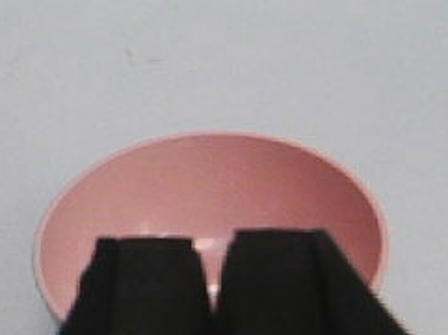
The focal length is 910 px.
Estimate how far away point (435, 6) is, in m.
0.635
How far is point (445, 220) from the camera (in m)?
0.436
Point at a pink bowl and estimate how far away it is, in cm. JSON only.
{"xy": [199, 187], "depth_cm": 40.9}
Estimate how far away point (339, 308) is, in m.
0.093
